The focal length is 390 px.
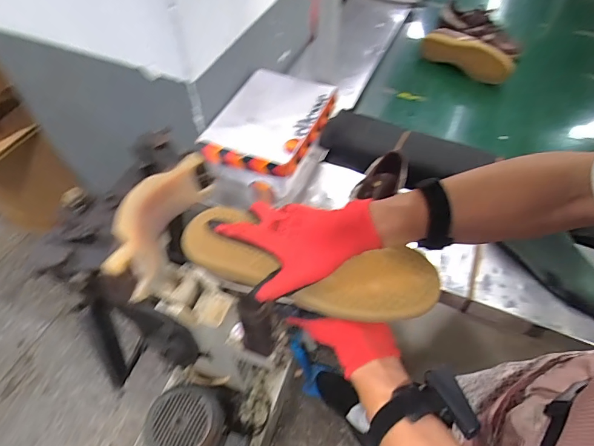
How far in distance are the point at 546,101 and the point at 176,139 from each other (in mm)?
1147

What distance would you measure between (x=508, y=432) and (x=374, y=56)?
1157mm

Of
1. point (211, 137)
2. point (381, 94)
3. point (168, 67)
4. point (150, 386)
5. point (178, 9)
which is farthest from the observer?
point (150, 386)

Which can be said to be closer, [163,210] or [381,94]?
[163,210]

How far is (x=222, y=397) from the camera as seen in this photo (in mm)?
1045

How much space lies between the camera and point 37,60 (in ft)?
2.958

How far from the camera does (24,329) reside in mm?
1479

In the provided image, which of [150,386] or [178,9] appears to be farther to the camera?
[150,386]

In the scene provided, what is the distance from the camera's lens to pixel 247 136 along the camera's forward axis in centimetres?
90.5

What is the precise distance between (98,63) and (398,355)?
840 millimetres

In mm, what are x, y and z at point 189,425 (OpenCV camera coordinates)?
(-233, 438, 847)

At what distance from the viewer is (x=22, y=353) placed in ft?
4.717

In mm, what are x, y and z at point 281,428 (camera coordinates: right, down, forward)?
(-50, 679, 1290)

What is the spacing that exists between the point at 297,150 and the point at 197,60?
587 millimetres

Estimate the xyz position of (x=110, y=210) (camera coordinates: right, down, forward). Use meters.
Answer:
(-0.250, -0.017, 0.523)

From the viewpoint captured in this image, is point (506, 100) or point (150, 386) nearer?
point (506, 100)

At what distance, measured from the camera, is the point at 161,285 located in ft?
2.261

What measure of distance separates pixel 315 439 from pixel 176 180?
1090 millimetres

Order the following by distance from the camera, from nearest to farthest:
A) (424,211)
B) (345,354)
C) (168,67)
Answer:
(424,211) < (345,354) < (168,67)

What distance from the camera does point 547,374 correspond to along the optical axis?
0.466 m

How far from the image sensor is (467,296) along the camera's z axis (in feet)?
2.538

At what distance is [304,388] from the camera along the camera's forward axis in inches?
53.99

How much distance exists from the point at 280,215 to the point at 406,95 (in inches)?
35.56
